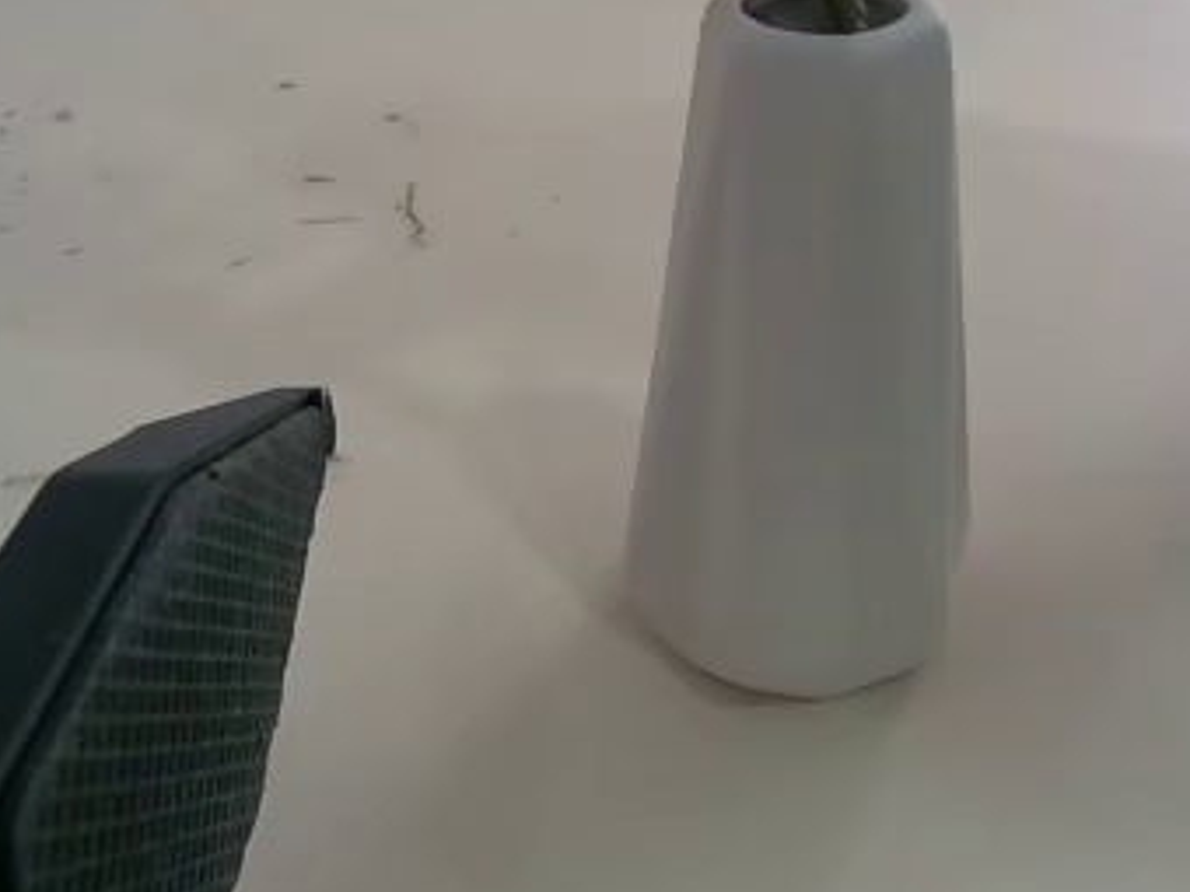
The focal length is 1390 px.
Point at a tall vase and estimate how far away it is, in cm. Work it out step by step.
Position in the image: (796, 508)
Endpoints: (663, 313), (961, 355)
Size in the image = √((961 − 663)² + (355 − 313)²) = 301 px
True size ≈ 5.9 cm
Depth = focal length × true size ÷ size in the image = 1390 × 5.9 ÷ 301 = 27.2 cm
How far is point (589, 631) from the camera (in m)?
0.302
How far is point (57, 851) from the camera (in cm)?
6.1
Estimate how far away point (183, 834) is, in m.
0.074
